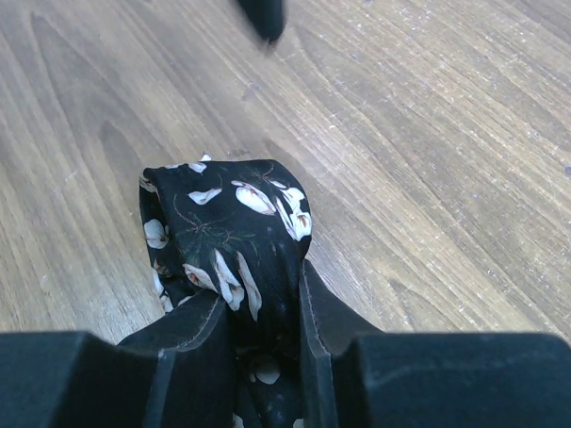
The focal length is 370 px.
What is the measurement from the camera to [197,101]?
0.215 meters

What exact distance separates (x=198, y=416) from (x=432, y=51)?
0.790ft

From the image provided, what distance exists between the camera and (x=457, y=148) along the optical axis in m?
0.198

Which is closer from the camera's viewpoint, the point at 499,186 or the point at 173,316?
the point at 173,316

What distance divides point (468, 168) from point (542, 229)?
0.147 ft

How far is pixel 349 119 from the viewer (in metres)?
0.207

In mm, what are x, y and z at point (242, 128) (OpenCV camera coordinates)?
(-24, -47, 205)

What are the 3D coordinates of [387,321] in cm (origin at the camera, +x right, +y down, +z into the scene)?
(4.3, 4.5, 15.6)

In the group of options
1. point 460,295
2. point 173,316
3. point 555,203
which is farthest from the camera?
point 555,203

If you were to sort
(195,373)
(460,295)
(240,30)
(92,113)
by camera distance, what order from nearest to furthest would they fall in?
(195,373), (460,295), (92,113), (240,30)

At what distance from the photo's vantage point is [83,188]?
18.9cm

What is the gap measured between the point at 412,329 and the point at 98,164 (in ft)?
0.574

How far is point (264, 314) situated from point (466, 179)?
137 mm

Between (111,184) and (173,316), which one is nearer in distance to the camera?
(173,316)

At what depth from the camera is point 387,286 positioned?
0.163 meters

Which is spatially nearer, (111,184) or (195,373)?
(195,373)

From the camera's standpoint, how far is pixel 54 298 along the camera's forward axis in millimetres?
162

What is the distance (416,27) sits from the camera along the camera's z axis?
0.243 meters

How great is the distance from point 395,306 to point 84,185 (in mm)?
164

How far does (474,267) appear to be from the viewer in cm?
16.7

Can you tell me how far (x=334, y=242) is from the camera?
6.82 inches

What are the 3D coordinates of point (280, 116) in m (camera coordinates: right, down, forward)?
(-0.003, -0.055, 0.209)

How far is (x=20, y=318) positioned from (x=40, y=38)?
0.188m
